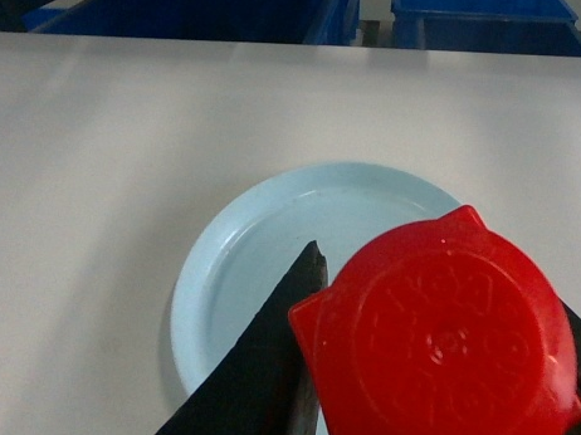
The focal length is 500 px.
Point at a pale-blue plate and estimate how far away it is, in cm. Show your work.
Position in the image: (238, 255)
Edge pixels: (170, 326), (394, 168)
Size in pixels = sqrt((394 - 170)**2 + (326 - 168)**2) = 274 px
Physical size ~ 16.6 cm
Depth = focal length * physical size / size in pixels = 500 * 16.6 / 274 = 30.3 cm
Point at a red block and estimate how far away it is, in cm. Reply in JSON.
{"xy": [439, 338], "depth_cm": 6.2}
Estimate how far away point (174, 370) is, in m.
0.256
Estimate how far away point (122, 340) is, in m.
0.267
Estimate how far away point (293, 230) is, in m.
0.314
